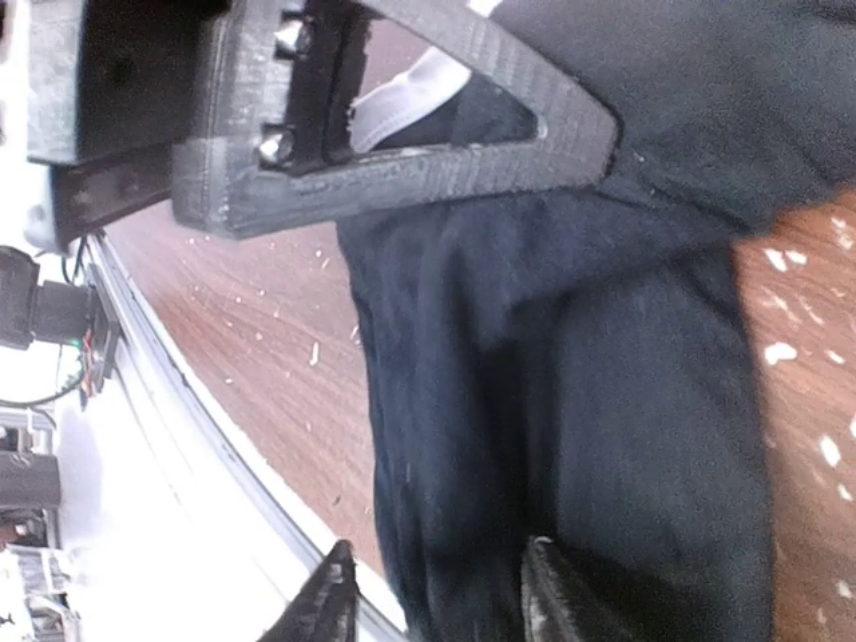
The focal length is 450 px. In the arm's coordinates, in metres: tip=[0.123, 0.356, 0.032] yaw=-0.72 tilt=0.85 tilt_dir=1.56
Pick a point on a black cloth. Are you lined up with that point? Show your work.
Black cloth: at (557, 344)
Going straight down, the gripper lands at: (475, 546)
Error right in the image ≈ 0.020 m
Error up in the image ≈ 0.050 m
Image right, in the arm's axes = (cos(yaw), sin(yaw)) = (cos(-0.72), sin(-0.72)) = (0.752, -0.659)
Image up, in the arm's axes = (-sin(yaw), cos(yaw)) = (0.659, 0.752)
Move = error right × image right + error up × image up = 0.020 × (0.752, -0.659) + 0.050 × (0.659, 0.752) = (0.048, 0.024) m
Target = tip + move = (0.123, 0.356) + (0.048, 0.024) = (0.171, 0.380) m
Length of the move = √(0.048² + 0.024²) = 0.054 m
Lined up (within 0.02 m)? 0.054 ≥ 0.02, so no
